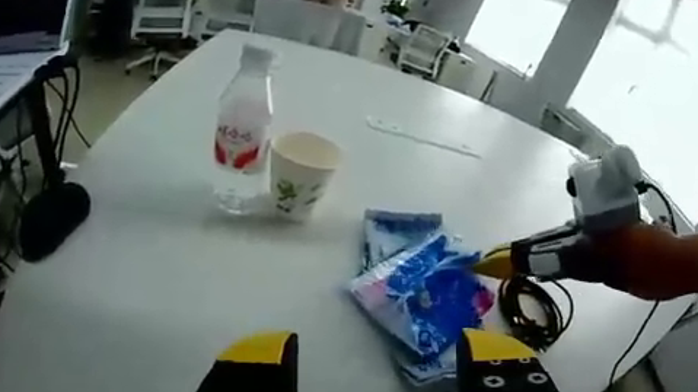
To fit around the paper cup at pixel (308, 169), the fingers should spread 5.9 cm.
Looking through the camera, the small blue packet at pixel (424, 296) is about 28.0 cm away.
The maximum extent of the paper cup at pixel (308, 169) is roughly 9.1 cm.
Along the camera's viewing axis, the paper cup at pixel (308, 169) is 28.2 cm out.
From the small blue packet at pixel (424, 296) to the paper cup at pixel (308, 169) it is 16.2 cm.
